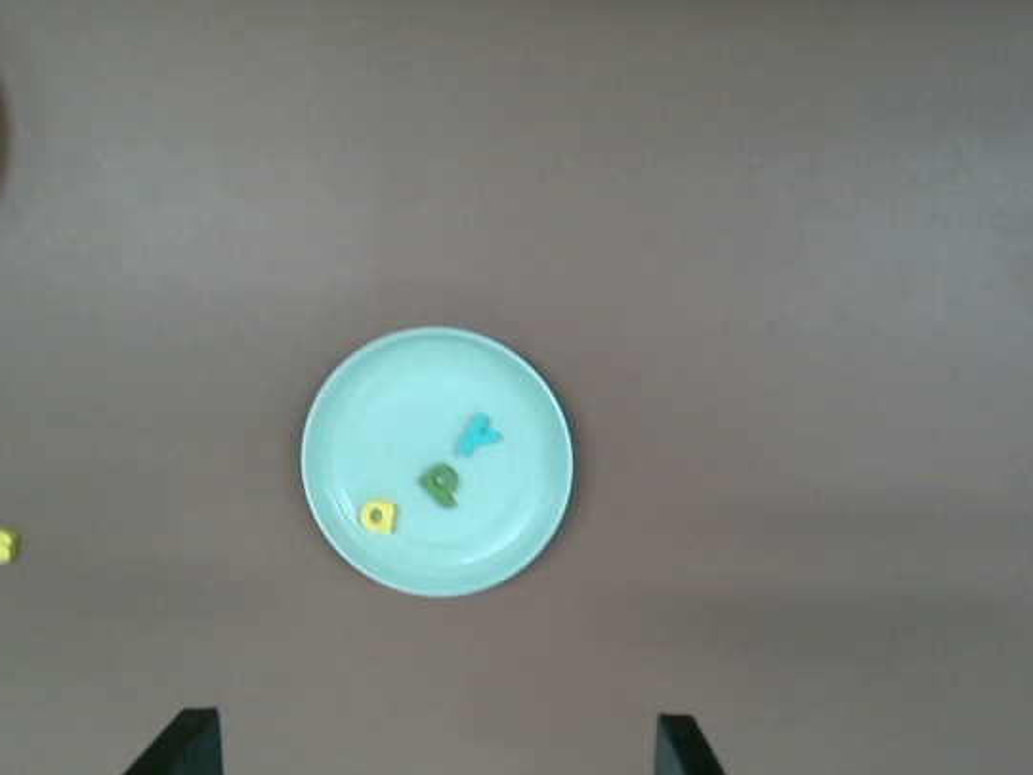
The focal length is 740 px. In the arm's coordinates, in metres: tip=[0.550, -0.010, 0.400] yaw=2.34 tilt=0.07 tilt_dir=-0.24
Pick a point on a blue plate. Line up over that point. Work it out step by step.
Blue plate: pixel (436, 439)
Going straight down, the gripper lands at: (504, 460)
Offset right in the image ≈ -0.052 m
Offset up in the image ≈ 0.015 m
Image right, in the arm's axes = (cos(yaw), sin(yaw)) = (cos(2.34), sin(2.34)) = (-0.696, 0.718)
Image up, in the arm's axes = (-sin(yaw), cos(yaw)) = (-0.718, -0.696)
Move = offset right · image right + offset up · image up = -0.052 · (-0.696, 0.718) + 0.015 · (-0.718, -0.696) = (0.025, -0.048) m
Target = tip + move = (0.550, -0.010) + (0.025, -0.048) = (0.575, -0.058) m
Distance to move = √(0.025² + (-0.048)²) = 0.054 m
Lined up already (within 0.02 m)? 0.054 ≥ 0.02, so no
